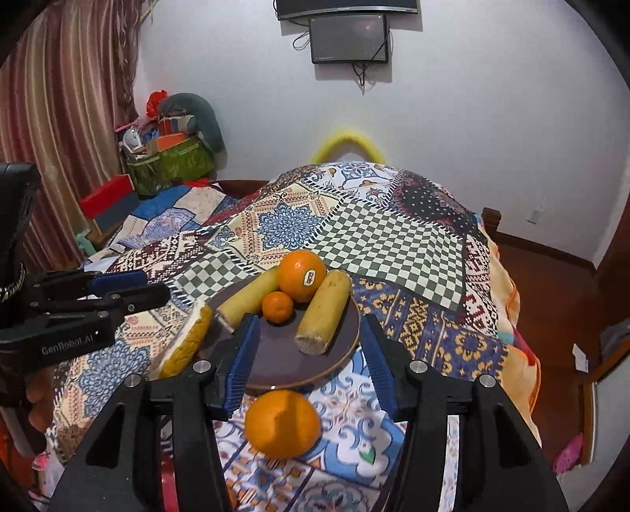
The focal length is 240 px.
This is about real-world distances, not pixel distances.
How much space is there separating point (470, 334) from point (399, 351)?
0.220 metres

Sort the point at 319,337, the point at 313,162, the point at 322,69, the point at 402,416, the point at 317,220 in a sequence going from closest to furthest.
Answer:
the point at 402,416
the point at 319,337
the point at 317,220
the point at 322,69
the point at 313,162

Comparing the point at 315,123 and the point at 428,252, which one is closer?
the point at 428,252

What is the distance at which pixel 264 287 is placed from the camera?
305mm

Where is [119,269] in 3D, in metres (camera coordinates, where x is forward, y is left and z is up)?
(0.369, 0.364, -0.016)

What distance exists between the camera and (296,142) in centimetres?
137.4

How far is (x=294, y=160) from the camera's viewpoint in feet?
4.803

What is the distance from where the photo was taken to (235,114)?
53.30 inches

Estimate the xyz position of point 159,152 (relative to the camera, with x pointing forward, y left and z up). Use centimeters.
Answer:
(119.8, 92.0, 67.3)

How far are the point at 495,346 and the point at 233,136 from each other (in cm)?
174.5

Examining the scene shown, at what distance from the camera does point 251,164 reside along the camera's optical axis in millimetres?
1581

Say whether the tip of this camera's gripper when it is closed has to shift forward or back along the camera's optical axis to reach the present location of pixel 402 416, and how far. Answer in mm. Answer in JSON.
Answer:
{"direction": "back", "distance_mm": 67}

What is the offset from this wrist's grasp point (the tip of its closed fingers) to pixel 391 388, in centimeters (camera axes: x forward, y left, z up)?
(-5.9, -2.7, -0.6)

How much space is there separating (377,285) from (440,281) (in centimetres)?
9.8

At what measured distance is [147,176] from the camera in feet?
4.406

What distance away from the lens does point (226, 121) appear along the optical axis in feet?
4.600

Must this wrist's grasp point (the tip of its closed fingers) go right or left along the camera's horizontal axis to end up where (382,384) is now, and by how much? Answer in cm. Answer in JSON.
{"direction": "right", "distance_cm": 2.6}

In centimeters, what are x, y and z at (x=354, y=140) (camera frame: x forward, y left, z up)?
(122.9, -25.9, 67.5)

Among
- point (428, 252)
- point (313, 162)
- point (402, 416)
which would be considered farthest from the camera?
point (313, 162)

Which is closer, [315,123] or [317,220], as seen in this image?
[317,220]

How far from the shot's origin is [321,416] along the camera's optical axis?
19.3 centimetres

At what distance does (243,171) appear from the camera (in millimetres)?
1634

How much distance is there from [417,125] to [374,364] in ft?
4.429

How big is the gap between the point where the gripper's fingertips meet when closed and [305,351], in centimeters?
12.6

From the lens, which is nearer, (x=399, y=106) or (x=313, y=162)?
(x=399, y=106)

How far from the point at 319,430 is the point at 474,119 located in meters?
1.424

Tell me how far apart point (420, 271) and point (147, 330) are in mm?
395
